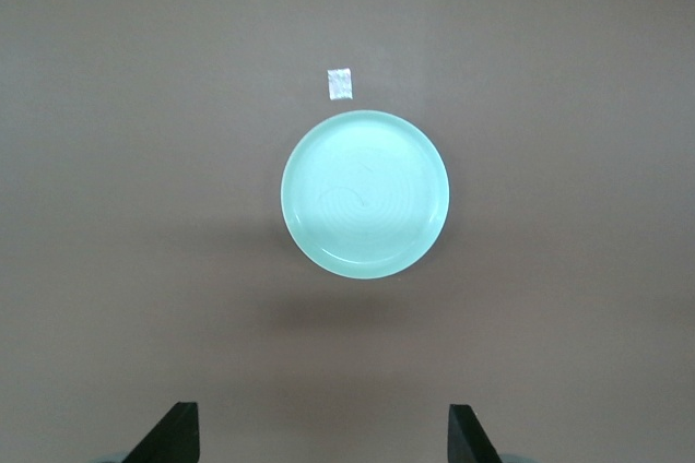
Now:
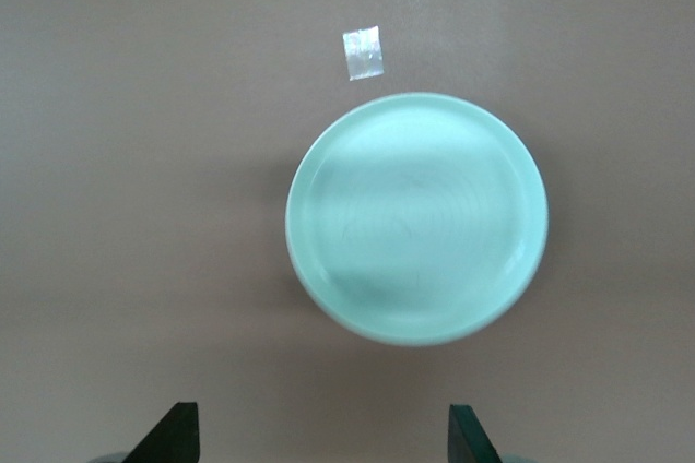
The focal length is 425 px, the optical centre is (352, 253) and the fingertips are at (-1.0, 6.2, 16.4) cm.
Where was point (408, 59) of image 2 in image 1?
[367, 90]
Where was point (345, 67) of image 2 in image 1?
[328, 91]
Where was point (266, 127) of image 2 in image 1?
[273, 124]
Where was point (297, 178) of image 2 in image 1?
[291, 158]
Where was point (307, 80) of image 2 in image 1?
[303, 96]
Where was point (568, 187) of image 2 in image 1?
[463, 178]
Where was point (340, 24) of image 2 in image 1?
[326, 65]
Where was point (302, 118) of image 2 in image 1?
[297, 120]
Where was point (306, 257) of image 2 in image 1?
[291, 213]
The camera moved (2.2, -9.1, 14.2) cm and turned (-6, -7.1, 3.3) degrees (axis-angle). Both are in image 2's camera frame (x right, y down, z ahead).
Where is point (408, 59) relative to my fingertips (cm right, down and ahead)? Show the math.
In image 1: (367, 90)
Lens distortion: small
Without the rotation = (367, 90) rotated by (6, 7.1, -3.3) degrees = (411, 32)
Shift in y = 32 - 59 = -27 px
Pixels from centre = 32 - 253 = -221 px
Depth = (focal length * move down - pixels from centre * move ahead) / shift = (425 * (-9.1) - (-221) * 14.2) / (-27) = (-3867.5 - (-3138.2)) / (-27) = -729.3 / (-27) = 27.0 cm
Right of the camera = (x - centre x) * depth / focal length = (408 - 352) * 27.0 / 425 = 3.6 cm
Down from the camera = (y - centre y) * depth / focal length = (59 - 253) * 27.0 / 425 = -12.3 cm
Offset = (right, down, depth) - fingertips = (3.6, -12.3, 27.0) - (-1.0, 6.2, 16.4) = (4.6, -18.5, 10.6) cm
Is that point where the fingertips would close? no
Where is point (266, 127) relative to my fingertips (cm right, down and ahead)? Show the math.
In image 1: (273, 124)
Lens distortion: small
Without the rotation = (273, 124) rotated by (6, 7.1, -3.3) degrees = (316, 80)
Shift in x = 316 - 266 = 50 px
Pixels from centre = 316 - 352 = -36 px
Depth = (focal length * move right - pixels from centre * move ahead) / shift = (425 * 2.2 - (-36) * 14.2) / 50 = (935 - (-511.2)) / 50 = 1446.2 / 50 = 28.9 cm
Right of the camera = (x - centre x) * depth / focal length = (266 - 352) * 28.9 / 425 = -5.8 cm
Down from the camera = (y - centre y) * depth / focal length = (127 - 253) * 28.9 / 425 = -8.6 cm
Offset = (right, down, depth) - fingertips = (-5.8, -8.6, 28.9) - (-1.0, 6.2, 16.4) = (-4.8, -14.8, 12.5) cm
Is that point where the fingertips would close? no
